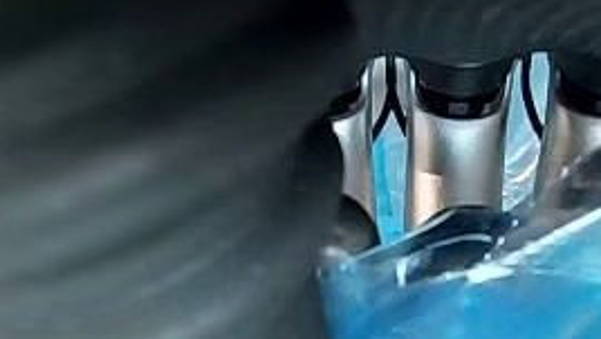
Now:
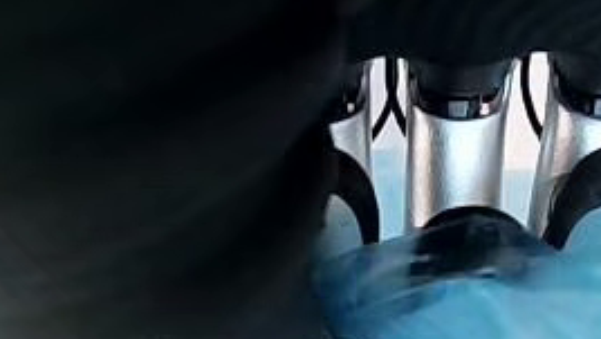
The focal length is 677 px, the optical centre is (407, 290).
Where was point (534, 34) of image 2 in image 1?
on the gripper
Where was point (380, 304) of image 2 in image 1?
moved
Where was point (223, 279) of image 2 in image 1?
on the gripper
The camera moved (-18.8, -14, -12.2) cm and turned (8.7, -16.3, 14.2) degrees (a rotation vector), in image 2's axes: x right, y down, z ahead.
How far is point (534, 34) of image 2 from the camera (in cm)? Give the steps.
In image 1: it moves with the camera, so can't triangulate
Estimated depth ≈ 7.4 cm
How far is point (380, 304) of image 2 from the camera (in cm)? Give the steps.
In image 1: it moved, so can't triangulate
Estimated depth ≈ 11.0 cm
